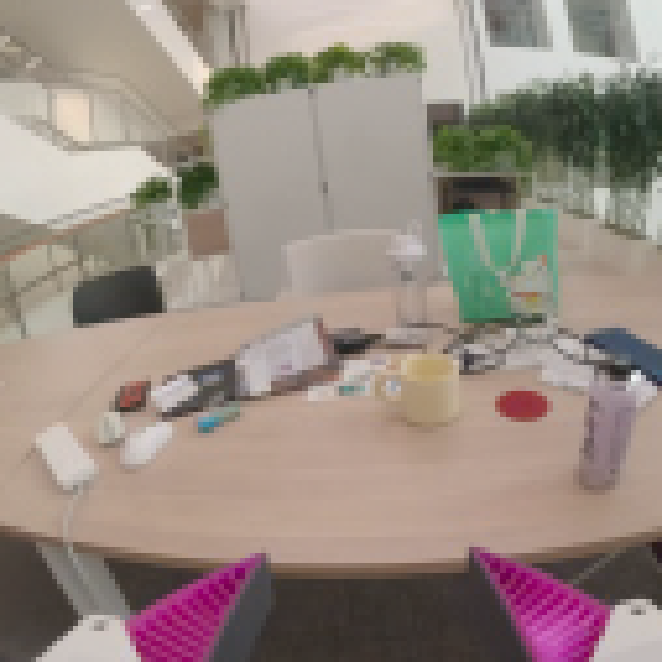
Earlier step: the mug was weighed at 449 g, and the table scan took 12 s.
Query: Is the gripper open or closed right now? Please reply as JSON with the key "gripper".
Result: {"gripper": "open"}
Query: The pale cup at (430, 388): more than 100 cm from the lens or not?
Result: No
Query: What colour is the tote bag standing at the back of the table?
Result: Bright green
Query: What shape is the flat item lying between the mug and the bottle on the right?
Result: It is round, like a flat disc.
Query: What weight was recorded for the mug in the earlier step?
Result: 449 g
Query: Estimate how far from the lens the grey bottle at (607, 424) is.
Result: 45.7 cm
